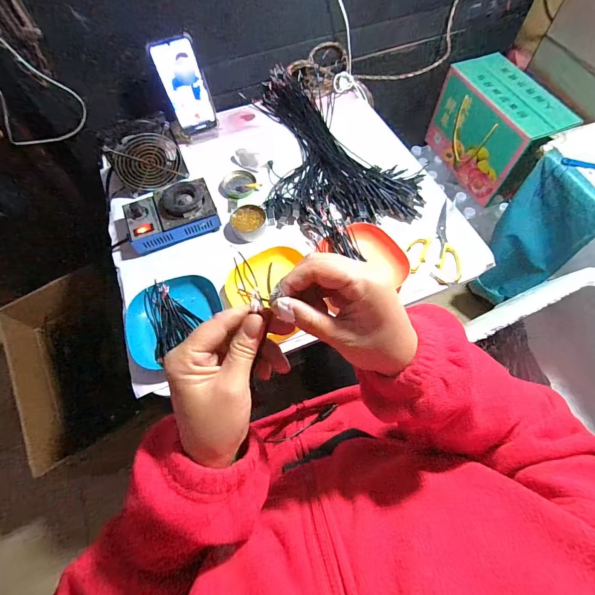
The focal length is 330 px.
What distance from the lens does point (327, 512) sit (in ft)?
0.936

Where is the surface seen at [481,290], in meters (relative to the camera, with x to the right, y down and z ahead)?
(0.523, -0.021, 0.923)

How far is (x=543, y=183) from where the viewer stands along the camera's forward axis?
2.152ft

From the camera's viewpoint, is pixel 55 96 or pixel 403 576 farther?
pixel 55 96

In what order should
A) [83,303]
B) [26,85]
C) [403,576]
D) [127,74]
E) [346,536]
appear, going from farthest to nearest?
[83,303]
[127,74]
[26,85]
[346,536]
[403,576]

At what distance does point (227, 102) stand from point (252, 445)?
742 mm

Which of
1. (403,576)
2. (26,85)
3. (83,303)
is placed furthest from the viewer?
(83,303)

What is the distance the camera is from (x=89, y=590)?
254 mm

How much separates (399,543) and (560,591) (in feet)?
0.308

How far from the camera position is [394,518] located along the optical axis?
0.848 feet

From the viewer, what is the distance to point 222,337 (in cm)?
25.0

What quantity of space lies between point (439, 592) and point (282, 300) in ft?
0.680

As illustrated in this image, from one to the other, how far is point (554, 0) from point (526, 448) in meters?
1.031

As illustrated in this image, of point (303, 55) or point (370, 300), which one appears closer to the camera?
point (370, 300)

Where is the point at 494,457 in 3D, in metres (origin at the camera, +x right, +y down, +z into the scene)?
(0.175, 0.142, 0.289)

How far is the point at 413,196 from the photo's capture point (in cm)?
59.7

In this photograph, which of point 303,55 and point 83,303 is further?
point 83,303

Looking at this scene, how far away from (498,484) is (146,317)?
47.7 centimetres

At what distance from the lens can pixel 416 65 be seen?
83.4 cm

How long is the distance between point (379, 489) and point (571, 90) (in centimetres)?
101.8

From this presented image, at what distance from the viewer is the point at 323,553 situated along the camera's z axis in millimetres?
248

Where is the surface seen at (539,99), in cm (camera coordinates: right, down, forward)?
(58.9, -48.2, 78.6)

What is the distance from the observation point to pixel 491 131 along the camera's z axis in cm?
83.0
